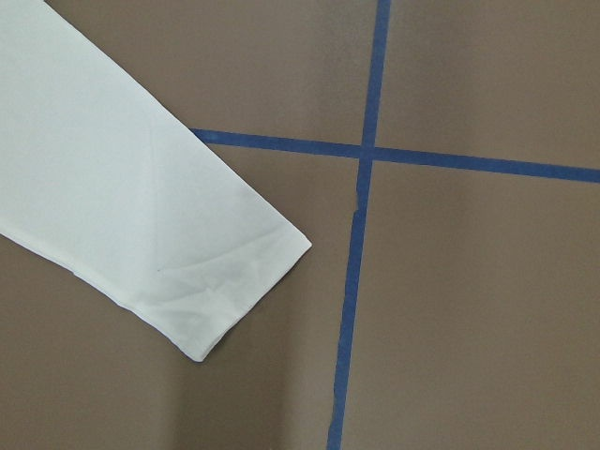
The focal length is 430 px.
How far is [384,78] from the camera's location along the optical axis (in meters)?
0.331

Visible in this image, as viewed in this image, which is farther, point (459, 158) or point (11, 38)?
point (11, 38)

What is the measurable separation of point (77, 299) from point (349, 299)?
21.0 centimetres

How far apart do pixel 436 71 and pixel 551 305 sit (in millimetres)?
194

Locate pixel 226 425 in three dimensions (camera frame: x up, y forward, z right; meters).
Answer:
(-0.152, 0.327, -0.056)

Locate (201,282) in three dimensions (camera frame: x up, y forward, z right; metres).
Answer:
(-0.045, 0.330, -0.076)

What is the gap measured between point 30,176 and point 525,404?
0.416 metres

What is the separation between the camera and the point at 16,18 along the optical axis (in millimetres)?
349

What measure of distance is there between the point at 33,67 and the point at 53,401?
26.4cm

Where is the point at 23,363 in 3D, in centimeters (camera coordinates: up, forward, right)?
(-10.9, 33.6, -21.6)

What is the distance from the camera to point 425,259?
32.4cm

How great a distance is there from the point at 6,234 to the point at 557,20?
0.457 m

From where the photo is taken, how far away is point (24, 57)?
1.137ft

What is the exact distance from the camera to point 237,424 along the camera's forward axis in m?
0.327

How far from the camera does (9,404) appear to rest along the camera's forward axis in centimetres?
33.6

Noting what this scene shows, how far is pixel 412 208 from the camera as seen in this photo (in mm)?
326

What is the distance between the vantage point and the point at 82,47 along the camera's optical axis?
0.344 metres

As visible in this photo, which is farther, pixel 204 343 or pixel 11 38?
pixel 11 38

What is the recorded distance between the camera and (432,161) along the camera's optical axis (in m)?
0.327

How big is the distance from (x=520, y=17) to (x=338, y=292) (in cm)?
25.0
